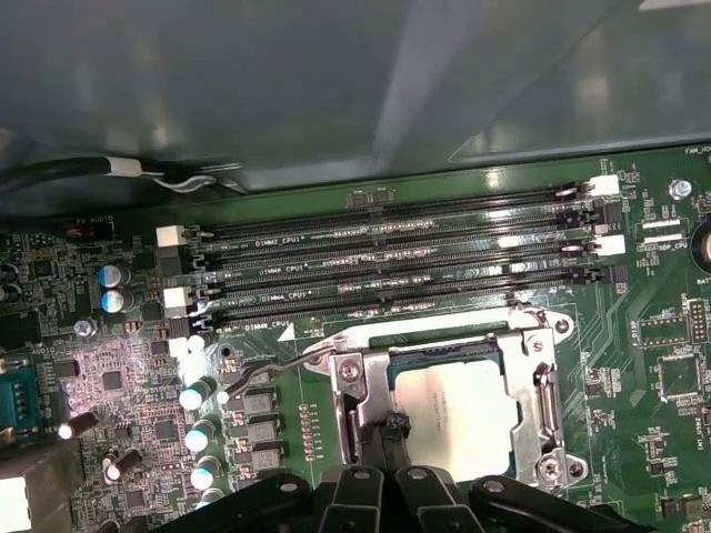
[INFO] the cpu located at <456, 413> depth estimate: 16.0 centimetres.
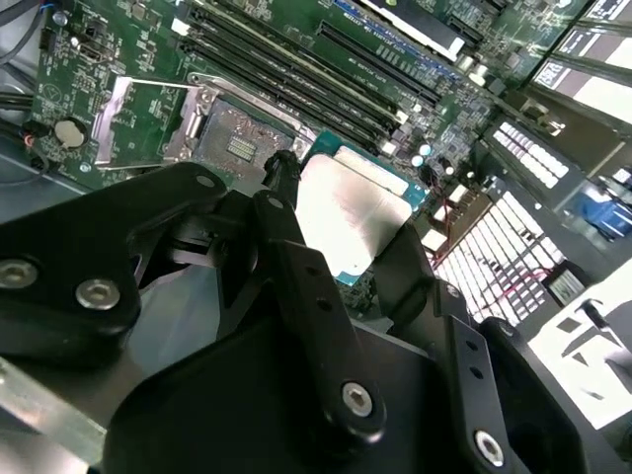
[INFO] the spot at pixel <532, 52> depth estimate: 24.6 centimetres.
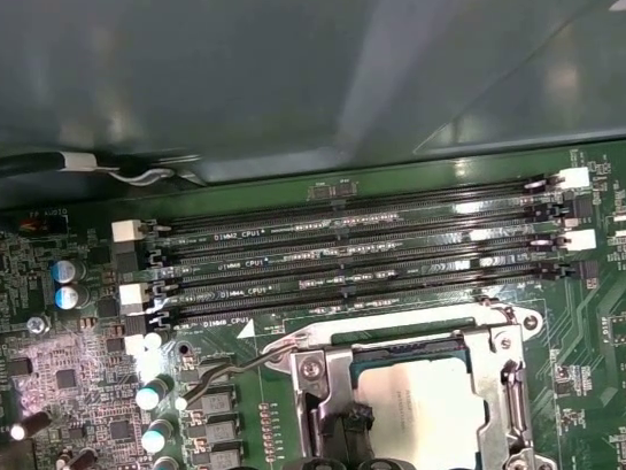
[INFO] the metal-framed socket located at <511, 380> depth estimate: 15.9 centimetres.
